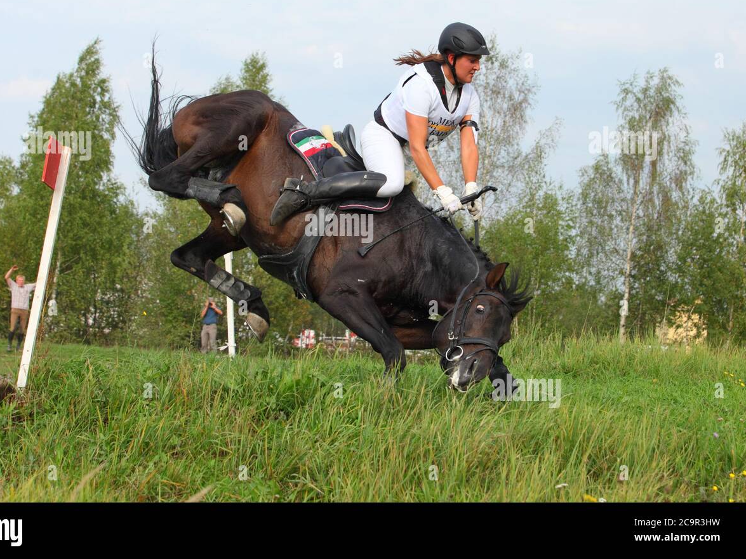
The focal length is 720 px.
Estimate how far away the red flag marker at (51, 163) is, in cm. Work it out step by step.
Opposite edges: (56, 138), (47, 186)
Physical size parallel to the image plane ≈ 32.9 cm
Size in pixels = √((56 − 47)² + (186 − 138)²) = 49 px
Depth = focal length × physical size / size in pixels = 720 × 32.9 / 49 = 483.4 cm
